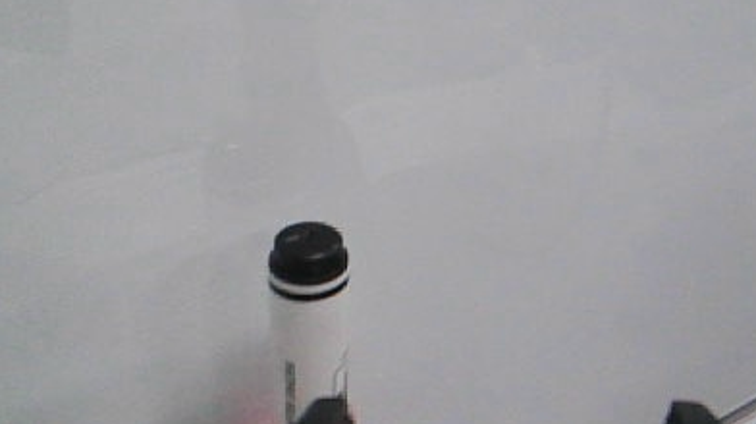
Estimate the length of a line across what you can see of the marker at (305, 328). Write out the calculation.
Physical span: about 1.4 cm
Endpoints: (272, 330), (345, 326)
Span in the image = sqrt((345 - 272)^2 + (330 - 326)^2) = 73 px
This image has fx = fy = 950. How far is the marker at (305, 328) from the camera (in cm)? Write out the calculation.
Depth = focal length * physical span / span in the image = 950 * 1.4 / 73 = 18.2 cm
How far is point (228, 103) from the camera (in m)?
0.175
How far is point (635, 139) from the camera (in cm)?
24.3
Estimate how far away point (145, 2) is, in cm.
15.9
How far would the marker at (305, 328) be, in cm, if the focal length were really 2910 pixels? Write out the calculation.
Depth = focal length * physical span / span in the image = 2910 * 1.4 / 73 = 55.8 cm
